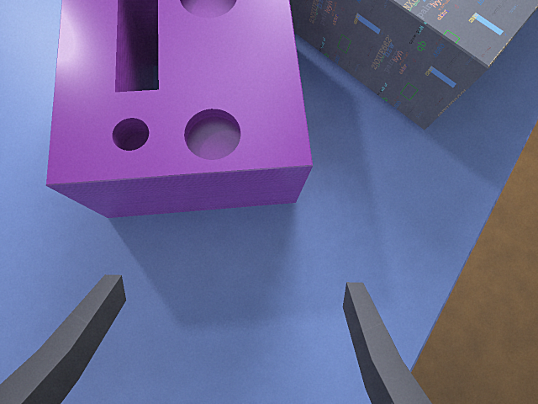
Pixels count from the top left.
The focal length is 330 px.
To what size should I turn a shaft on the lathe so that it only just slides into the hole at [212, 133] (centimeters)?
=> 2.6
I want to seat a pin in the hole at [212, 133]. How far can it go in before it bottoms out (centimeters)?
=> 0.7
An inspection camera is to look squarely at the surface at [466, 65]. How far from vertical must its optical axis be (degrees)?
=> 90
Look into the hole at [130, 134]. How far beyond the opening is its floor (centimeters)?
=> 1.5
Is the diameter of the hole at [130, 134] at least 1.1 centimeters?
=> Yes
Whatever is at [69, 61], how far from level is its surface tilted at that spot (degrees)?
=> 0
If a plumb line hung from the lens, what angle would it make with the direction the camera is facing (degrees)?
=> 16
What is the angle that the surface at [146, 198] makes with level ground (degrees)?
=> 90
